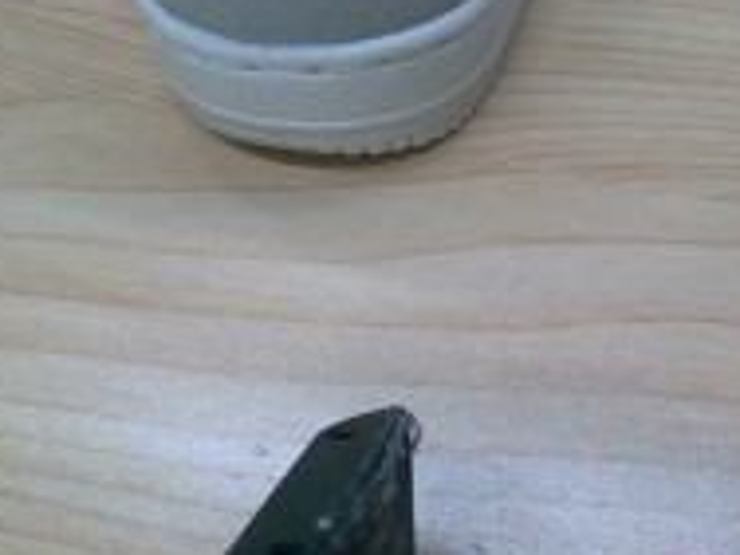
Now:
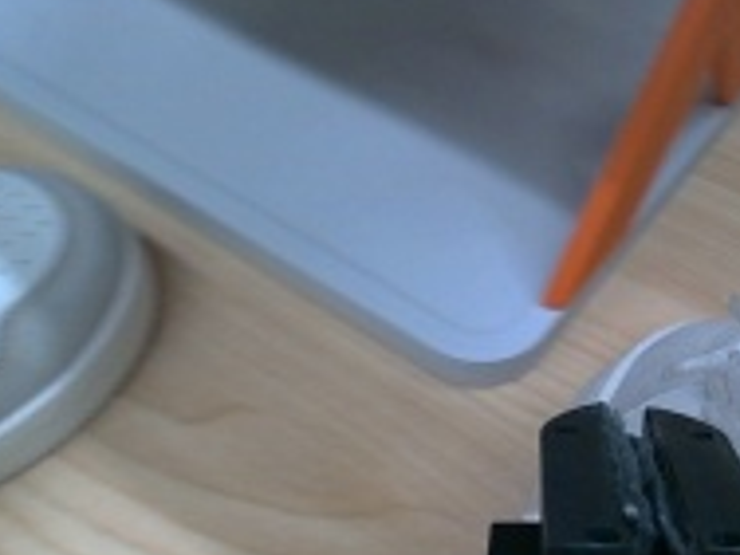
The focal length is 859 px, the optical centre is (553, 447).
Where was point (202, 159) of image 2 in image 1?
out of view
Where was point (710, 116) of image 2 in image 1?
out of view
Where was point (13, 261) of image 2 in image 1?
out of view
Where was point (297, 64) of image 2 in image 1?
out of view
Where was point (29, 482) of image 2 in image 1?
out of view
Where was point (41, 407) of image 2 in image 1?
out of view
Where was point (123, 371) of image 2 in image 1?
out of view
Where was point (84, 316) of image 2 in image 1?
out of view
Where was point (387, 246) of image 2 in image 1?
out of view
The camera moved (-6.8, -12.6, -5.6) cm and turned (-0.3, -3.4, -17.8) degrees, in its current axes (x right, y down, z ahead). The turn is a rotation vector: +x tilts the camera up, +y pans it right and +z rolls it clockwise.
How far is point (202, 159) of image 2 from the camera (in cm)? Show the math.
Same point in image 1: out of view, so can't triangulate
Depth by eye ~ 25.5 cm
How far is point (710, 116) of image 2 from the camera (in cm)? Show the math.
Same point in image 1: out of view, so can't triangulate
Depth by eye ~ 28.5 cm
